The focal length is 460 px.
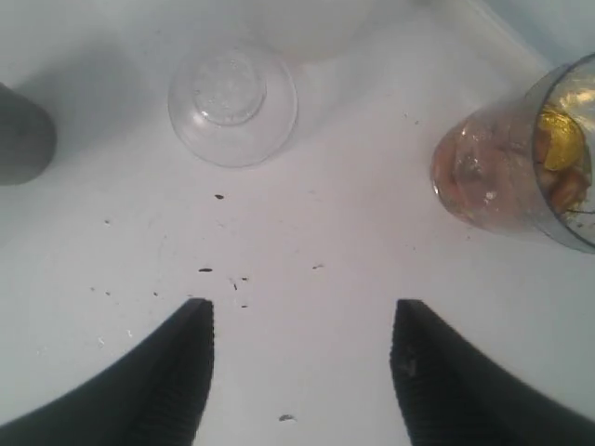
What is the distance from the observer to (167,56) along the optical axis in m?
0.33

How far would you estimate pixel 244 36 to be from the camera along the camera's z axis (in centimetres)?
33.0

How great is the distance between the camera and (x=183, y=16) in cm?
32.8

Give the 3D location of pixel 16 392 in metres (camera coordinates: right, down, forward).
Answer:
(-0.191, 0.129, 0.314)

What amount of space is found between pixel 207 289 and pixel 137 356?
240 millimetres

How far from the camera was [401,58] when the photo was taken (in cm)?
33.3

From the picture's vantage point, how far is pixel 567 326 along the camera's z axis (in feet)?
1.08

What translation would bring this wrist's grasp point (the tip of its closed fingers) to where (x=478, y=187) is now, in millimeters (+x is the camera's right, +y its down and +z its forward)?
(99, -40, 136)

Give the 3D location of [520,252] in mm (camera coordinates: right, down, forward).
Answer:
(160, 35, 330)

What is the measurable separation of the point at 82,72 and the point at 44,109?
0.04 metres

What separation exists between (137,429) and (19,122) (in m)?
0.26

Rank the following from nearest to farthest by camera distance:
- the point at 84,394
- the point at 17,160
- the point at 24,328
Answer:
the point at 84,394 < the point at 17,160 < the point at 24,328

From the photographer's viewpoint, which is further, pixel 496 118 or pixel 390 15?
pixel 390 15

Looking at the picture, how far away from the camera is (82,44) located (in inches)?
12.81

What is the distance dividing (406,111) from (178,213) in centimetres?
17.9

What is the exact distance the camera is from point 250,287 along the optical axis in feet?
1.06

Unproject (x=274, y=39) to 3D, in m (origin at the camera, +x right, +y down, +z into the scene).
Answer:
(-0.016, -0.117, 0.330)

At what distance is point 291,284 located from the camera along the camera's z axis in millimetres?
324

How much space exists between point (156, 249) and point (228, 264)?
0.05 m

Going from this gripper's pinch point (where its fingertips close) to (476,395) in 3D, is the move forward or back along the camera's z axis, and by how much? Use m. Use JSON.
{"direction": "back", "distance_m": 0.046}

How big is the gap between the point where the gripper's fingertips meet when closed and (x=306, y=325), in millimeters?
211

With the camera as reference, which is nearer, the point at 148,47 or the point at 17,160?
the point at 17,160

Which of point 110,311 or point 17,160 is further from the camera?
point 110,311

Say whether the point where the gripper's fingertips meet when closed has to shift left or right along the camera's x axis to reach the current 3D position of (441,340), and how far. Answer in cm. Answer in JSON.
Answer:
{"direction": "right", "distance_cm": 2.7}

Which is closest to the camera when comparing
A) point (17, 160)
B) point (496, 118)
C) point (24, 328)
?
point (496, 118)

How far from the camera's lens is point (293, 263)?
32.4 centimetres

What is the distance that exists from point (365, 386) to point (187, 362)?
0.845ft
